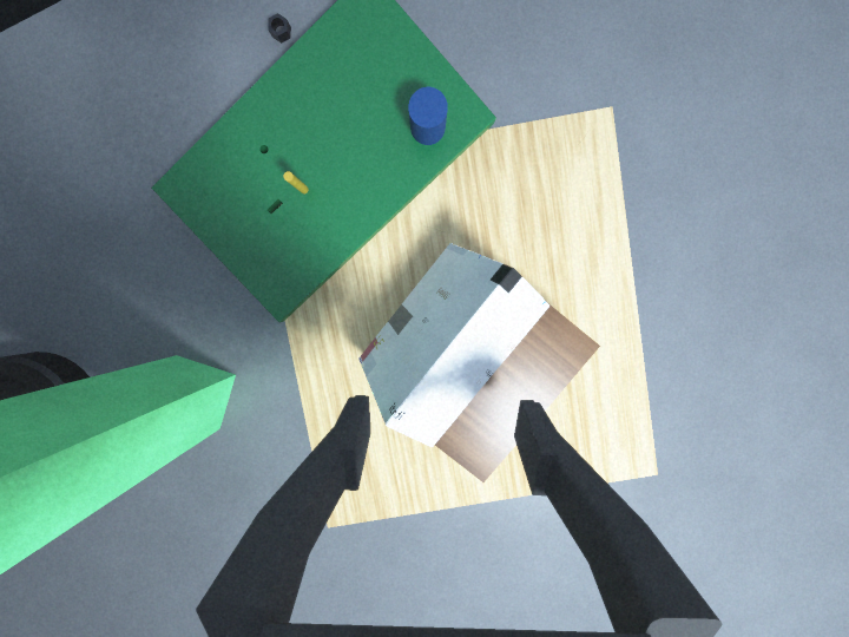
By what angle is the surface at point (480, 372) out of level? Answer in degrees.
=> 28
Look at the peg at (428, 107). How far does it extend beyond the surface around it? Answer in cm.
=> 2.4
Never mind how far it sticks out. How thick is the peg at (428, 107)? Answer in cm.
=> 2.4
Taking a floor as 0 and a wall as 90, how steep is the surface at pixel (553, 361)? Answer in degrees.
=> 0
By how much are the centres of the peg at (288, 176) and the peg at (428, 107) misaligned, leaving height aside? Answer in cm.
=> 9.5
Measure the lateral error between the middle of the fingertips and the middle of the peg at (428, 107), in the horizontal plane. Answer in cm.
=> 17.3
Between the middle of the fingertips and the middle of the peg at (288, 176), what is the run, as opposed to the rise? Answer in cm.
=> 16.1
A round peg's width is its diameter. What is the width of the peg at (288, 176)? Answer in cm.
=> 0.6
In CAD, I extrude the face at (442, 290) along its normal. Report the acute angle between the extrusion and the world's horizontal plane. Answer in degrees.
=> 28
